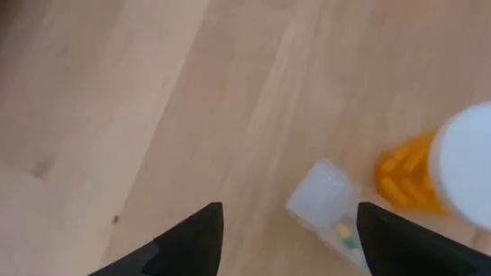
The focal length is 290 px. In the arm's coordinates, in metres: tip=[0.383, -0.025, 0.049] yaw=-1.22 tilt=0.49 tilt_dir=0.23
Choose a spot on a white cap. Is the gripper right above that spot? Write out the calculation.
White cap: at (490, 148)
Where the gripper would land: (275, 214)
Offset right in the picture: about 0.067 m
Offset up in the picture: about 0.023 m
Picture right, in the arm's axes = (cos(yaw), sin(yaw)) = (cos(-1.22), sin(-1.22)) = (0.344, -0.939)
Picture up, in the arm's axes = (-sin(yaw), cos(yaw)) = (0.939, 0.344)
Move = offset right * picture right + offset up * picture up = 0.067 * (0.344, -0.939) + 0.023 * (0.939, 0.344) = (0.045, -0.055) m
New position = tip + move = (0.383, -0.025) + (0.045, -0.055) = (0.428, -0.080) m
Length of the move = sqrt(0.045^2 + (-0.055)^2) = 0.071 m
Lined up (within 0.02 m)? 0.071 >= 0.02, so no
